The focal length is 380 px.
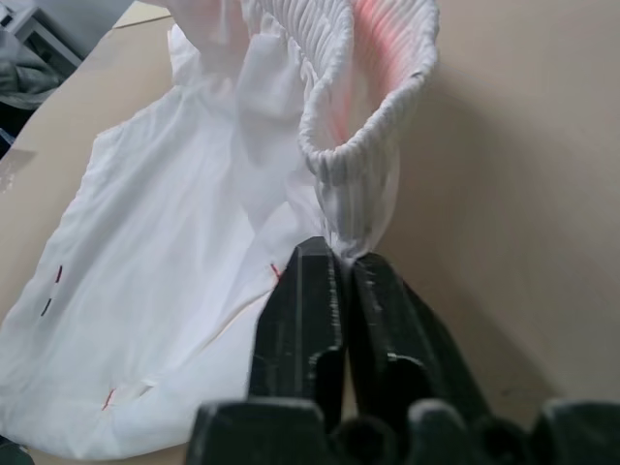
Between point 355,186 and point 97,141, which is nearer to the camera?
point 355,186

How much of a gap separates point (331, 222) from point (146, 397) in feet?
0.423

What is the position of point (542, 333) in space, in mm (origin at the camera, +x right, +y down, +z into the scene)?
(62, 26, 98)

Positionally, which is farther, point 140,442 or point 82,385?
point 82,385

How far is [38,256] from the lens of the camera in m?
0.310

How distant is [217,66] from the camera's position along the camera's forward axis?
251 millimetres

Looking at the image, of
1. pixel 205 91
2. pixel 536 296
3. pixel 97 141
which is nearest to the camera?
pixel 536 296

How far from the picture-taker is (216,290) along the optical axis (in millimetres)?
178

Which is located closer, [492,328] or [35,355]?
[492,328]

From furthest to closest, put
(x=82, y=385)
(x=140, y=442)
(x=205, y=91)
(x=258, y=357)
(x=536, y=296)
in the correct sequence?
(x=205, y=91)
(x=82, y=385)
(x=140, y=442)
(x=536, y=296)
(x=258, y=357)

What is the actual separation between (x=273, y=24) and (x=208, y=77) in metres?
0.132

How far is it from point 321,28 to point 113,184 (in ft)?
0.796

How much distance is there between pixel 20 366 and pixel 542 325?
0.930 ft

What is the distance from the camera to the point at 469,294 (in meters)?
0.111

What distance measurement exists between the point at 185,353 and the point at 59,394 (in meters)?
0.087

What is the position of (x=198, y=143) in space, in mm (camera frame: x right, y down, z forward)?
(-71, -58, 252)

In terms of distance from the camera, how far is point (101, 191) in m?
0.303

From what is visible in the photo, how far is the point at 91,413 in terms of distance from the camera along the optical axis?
177 millimetres

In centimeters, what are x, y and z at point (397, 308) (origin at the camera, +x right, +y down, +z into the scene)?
(1.6, 1.3, 6.7)

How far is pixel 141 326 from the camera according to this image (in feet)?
0.636

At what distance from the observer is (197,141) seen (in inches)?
9.99

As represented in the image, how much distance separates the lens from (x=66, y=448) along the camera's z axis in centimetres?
17.2
